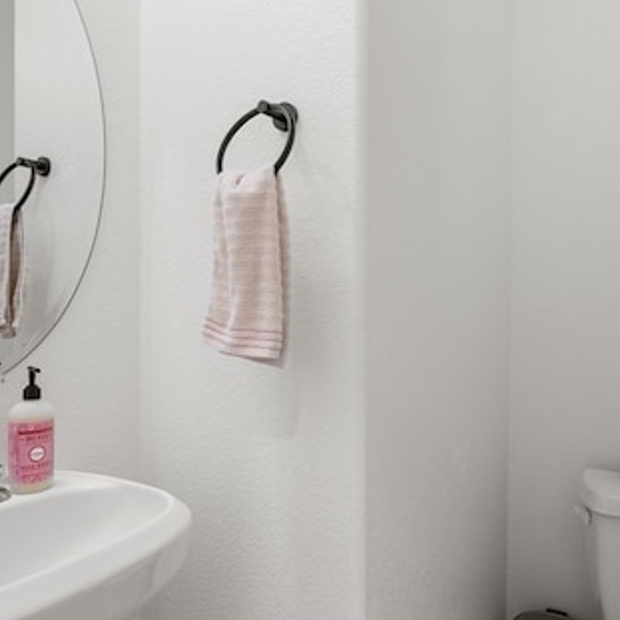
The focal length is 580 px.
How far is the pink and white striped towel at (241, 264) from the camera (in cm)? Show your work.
Endpoints: (257, 169), (244, 359)
Actual span ≈ 30.4 cm
Span in the image = √((257 - 244)² + (359 - 169)²) = 190 px
Distance from the camera = focal length × actual span / span in the image = 580 × 30.4 / 190 = 92.8 cm
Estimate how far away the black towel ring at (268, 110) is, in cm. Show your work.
Endpoints: (220, 141), (295, 141)
Actual span ≈ 12.6 cm
Span in the image = 295 - 220 = 75 px
Distance from the camera = focal length × actual span / span in the image = 580 × 12.6 / 75 = 97.4 cm
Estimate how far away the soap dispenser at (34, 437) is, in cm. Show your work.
Endpoints: (30, 366), (30, 493)
Actual span ≈ 20.1 cm
Span in the image = 493 - 366 = 127 px
Distance from the camera = focal length × actual span / span in the image = 580 × 20.1 / 127 = 91.8 cm
